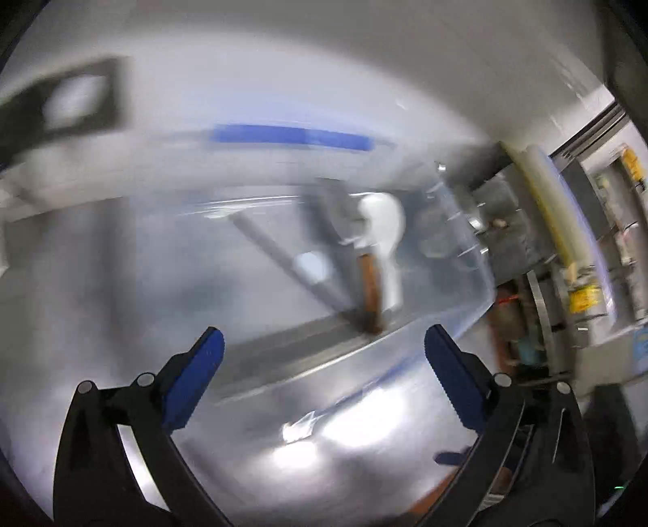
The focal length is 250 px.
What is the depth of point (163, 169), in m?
0.27
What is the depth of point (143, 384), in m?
0.06
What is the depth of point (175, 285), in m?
0.25
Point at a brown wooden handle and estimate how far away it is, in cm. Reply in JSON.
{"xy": [367, 262], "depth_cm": 34.2}
